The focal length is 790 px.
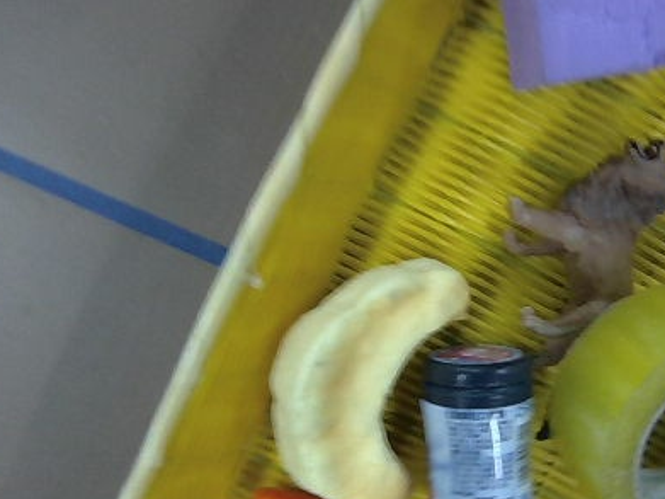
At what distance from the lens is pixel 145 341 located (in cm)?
38.0

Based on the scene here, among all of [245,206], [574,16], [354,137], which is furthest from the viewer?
[245,206]

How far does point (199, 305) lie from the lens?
14.84 inches

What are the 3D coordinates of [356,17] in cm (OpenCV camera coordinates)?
(0.9, -8.7, 29.6)

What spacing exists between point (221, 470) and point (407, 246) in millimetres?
131

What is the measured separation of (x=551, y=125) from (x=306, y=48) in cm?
11.7

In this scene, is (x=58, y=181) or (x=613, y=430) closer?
(x=613, y=430)

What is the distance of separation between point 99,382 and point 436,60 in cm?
21.6

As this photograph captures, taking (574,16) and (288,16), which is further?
(288,16)

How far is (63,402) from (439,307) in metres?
0.185

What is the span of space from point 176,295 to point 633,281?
0.214 meters

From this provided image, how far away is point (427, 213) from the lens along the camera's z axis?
14.22 inches

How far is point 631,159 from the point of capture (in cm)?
32.6

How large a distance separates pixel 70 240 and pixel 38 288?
0.089 ft

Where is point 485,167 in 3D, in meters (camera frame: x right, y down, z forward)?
(0.070, -0.038, 0.359)

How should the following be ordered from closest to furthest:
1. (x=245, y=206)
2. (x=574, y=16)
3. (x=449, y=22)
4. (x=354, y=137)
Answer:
1. (x=574, y=16)
2. (x=354, y=137)
3. (x=449, y=22)
4. (x=245, y=206)

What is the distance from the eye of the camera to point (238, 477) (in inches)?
14.69

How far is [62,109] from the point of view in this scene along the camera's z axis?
370 millimetres

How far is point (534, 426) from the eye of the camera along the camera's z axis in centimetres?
36.2

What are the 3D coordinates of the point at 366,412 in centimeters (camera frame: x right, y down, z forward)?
(1.5, 6.9, 33.4)

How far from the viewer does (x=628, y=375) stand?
11.78 inches

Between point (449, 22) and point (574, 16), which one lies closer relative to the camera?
point (574, 16)

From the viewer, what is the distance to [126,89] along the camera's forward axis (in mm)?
367
